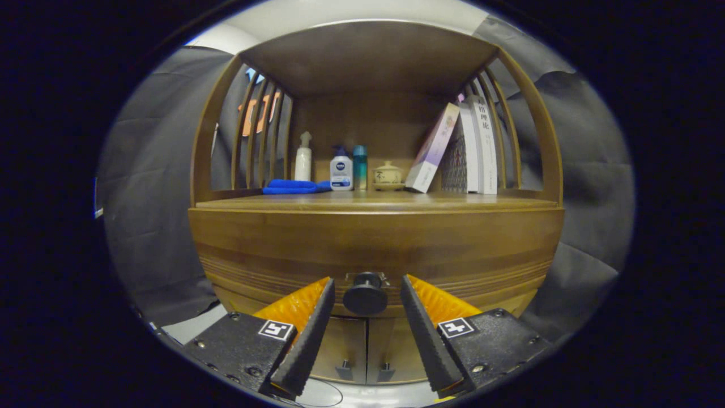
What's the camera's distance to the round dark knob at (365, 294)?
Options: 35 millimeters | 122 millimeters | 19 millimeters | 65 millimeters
122 millimeters
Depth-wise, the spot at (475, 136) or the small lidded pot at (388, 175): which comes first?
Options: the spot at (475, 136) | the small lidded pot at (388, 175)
the spot at (475, 136)
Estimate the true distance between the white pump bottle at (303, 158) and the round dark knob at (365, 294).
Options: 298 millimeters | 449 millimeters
449 millimeters
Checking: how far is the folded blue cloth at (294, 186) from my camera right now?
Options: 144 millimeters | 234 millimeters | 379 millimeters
379 millimeters
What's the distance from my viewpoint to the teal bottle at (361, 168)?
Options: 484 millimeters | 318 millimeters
484 millimeters
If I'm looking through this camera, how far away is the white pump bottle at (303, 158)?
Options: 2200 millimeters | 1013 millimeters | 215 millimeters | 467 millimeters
467 millimeters
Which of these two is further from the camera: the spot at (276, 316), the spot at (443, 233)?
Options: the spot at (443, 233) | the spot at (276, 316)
the spot at (443, 233)
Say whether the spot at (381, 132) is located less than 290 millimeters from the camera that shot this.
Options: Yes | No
No
